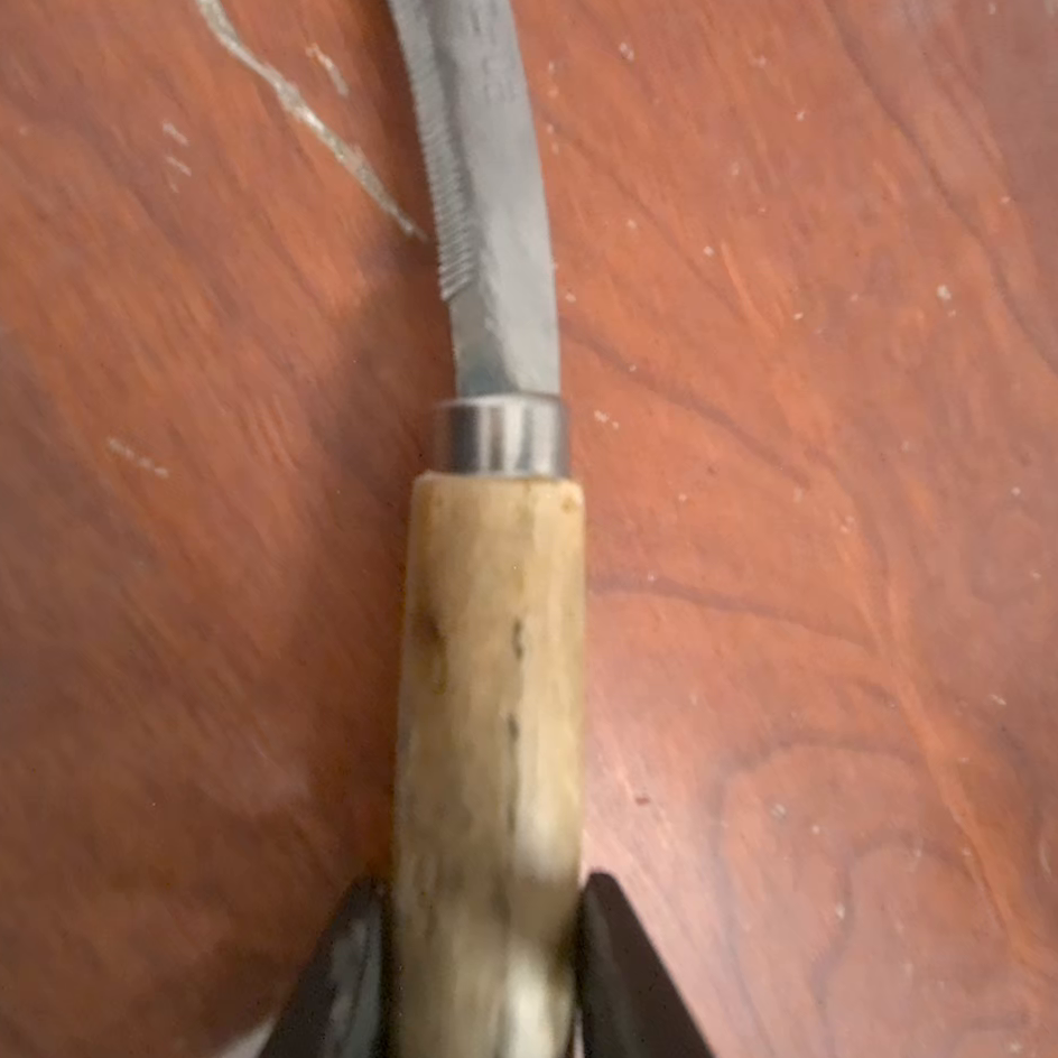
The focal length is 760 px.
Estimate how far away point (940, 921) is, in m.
0.139
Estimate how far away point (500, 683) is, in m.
0.081
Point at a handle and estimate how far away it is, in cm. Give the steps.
Pixel: (493, 646)
Edge pixels: (394, 798), (581, 805)
Apparent size = √((581 − 394)² + (805 − 798)²) = 187 px
Actual size ≈ 2.1 cm
Distance = focal length × actual size / apparent size = 760 × 2.1 / 187 = 8.5 cm
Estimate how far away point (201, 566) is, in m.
0.093
